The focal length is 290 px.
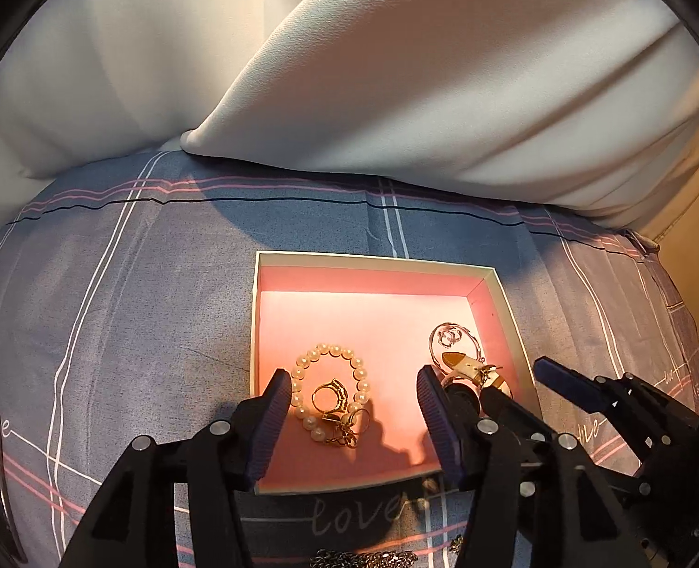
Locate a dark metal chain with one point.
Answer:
(365, 566)

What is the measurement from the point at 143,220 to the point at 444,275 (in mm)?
312

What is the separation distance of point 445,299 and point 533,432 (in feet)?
0.568

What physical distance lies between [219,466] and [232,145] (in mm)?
261

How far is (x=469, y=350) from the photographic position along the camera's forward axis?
0.771 ft

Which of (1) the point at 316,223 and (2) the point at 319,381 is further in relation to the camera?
(1) the point at 316,223

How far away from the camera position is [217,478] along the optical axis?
52mm

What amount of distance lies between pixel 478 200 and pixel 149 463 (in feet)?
1.356

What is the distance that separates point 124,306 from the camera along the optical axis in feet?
0.628

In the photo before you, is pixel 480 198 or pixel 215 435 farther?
pixel 480 198

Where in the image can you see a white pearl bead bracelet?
(308,358)

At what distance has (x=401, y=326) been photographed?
0.768 ft

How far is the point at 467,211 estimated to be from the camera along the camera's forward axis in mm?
333

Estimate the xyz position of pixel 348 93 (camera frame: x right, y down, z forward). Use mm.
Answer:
(-1, -124, 155)

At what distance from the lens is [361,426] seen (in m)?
0.182

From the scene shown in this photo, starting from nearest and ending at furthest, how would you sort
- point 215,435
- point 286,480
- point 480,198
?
point 215,435
point 286,480
point 480,198

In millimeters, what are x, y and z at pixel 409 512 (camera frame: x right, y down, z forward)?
(42, 159, 149)

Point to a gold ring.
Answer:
(329, 397)

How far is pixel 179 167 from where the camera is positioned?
0.296m

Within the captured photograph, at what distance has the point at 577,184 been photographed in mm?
291
